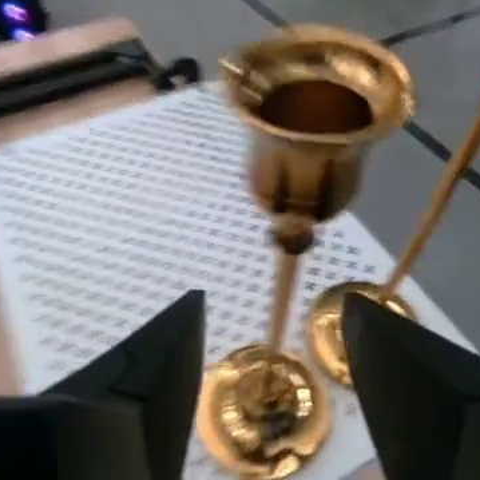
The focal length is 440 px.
> What does the arm have to do, in the gripper's frame, to bring its fingertips to the tall brass candle stick holder at (324, 314), in m? Answer in JSON. Positive means left and up and forward.
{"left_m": -0.038, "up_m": -0.072, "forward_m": 0.121}
